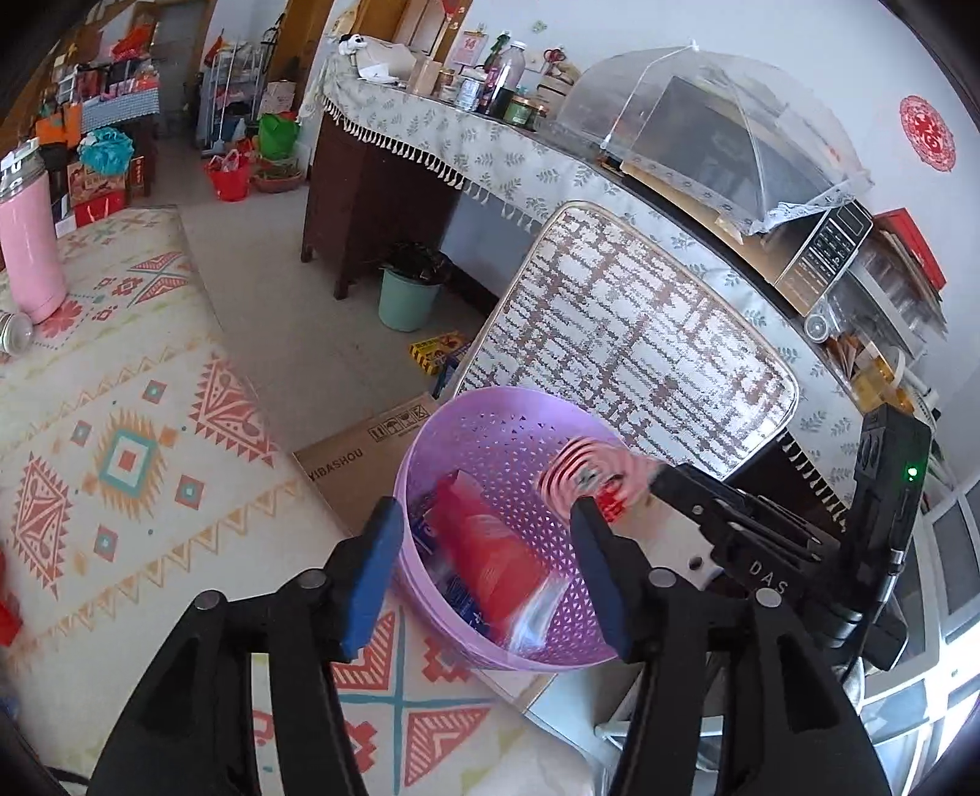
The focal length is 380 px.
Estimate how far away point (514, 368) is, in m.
0.56
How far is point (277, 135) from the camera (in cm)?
176.4
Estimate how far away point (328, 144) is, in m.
1.07
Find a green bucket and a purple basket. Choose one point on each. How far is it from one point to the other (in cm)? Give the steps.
Green bucket: pixel (406, 302), depth ≈ 133.1 cm
Purple basket: pixel (501, 435), depth ≈ 32.2 cm
Difference across the image ≈ 51.5 cm
Depth difference = 133.1 − 32.2 = 100.9 cm
Distance = √(difference across the image² + depth difference²) = √(51.5² + 100.9²) = 113.3 cm
